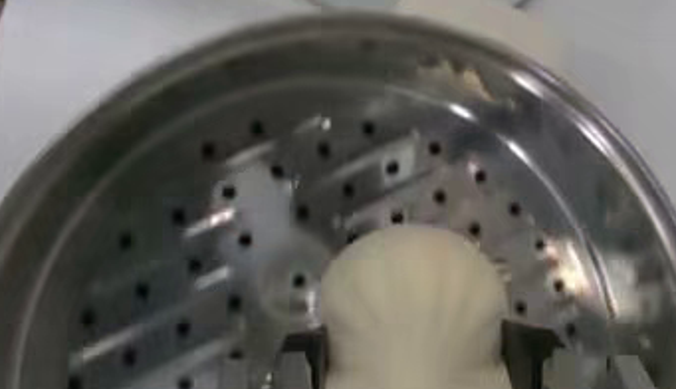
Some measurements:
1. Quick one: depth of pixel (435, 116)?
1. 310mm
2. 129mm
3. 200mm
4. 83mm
1
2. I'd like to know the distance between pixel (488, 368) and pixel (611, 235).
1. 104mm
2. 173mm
1
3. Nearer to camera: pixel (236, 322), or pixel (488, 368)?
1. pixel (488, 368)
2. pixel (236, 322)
1
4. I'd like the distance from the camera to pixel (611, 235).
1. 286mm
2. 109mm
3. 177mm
1
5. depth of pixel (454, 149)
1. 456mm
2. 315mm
2
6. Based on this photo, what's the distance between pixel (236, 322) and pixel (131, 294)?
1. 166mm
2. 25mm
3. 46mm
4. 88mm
3
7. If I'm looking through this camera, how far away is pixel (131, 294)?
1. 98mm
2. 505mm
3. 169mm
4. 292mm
4
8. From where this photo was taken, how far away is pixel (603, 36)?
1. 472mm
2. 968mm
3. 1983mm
1
